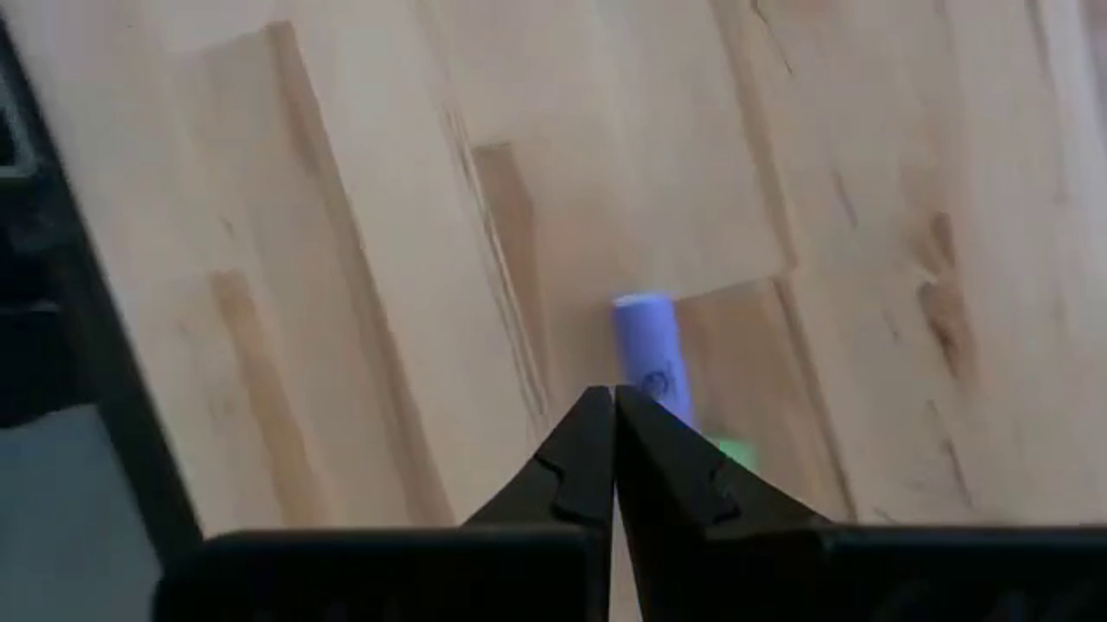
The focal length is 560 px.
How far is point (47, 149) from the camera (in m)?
0.184
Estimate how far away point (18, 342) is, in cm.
20.0
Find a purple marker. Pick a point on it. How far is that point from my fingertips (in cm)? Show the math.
Where the fingertips would meet: at (619, 407), depth ≈ 10.9 cm
Purple marker: at (652, 356), depth ≈ 16.4 cm
Ahead = object depth - fingertip depth = 16.4 - 10.9 = 5.5 cm
Right of the fingertips ≈ 1.5 cm
Down from the fingertips ≈ -0.5 cm
Distance = √(ahead² + right² + down²) = √(5.5² + 1.5² + (-0.5)²) = 5.7 cm
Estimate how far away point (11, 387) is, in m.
0.202
